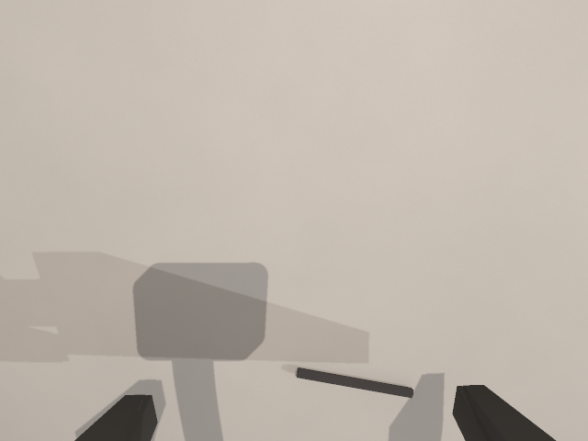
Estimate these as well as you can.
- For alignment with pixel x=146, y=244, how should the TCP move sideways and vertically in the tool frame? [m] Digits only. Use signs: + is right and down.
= (-0.055, -0.048)
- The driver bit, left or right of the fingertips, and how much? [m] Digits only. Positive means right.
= 0.020
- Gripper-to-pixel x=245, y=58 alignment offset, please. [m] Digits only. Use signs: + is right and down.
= (-0.017, -0.108)
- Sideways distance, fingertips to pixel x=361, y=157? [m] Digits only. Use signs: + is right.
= 0.018
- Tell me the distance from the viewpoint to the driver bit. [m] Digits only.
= 0.143
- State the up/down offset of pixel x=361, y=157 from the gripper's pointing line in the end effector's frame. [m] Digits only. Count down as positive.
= -0.079
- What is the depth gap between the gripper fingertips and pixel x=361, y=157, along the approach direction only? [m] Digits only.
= 0.021
